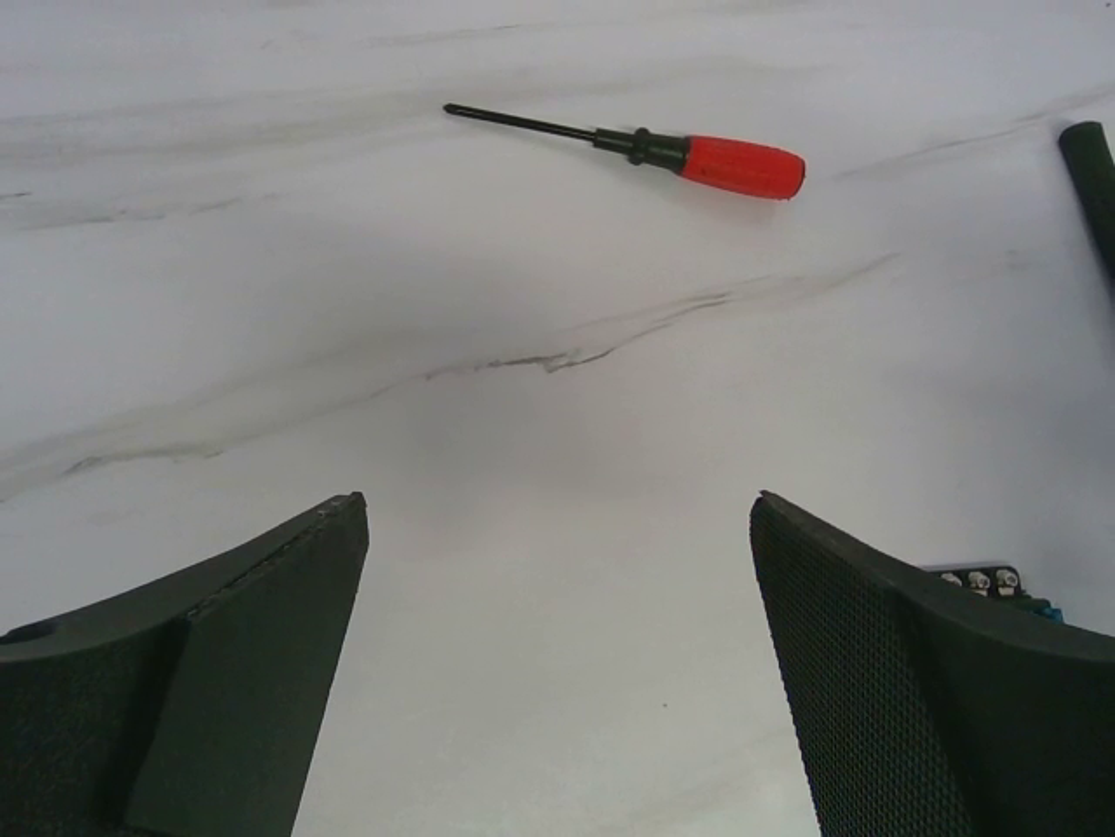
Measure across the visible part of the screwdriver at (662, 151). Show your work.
True span ~ 16.5 cm
Edges: (444, 108), (801, 179)
Apparent span = sqrt((801 - 444)**2 + (179 - 108)**2) = 364 px
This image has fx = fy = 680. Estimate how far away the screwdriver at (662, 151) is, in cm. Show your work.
Depth = focal length * true span / apparent span = 680 * 16.5 / 364 = 30.8 cm
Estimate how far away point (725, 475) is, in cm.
29.0
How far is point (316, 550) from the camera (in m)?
0.122
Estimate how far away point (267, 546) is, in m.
0.110
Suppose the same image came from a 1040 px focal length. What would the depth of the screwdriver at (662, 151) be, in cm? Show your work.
Depth = focal length * true span / apparent span = 1040 * 16.5 / 364 = 47.1 cm
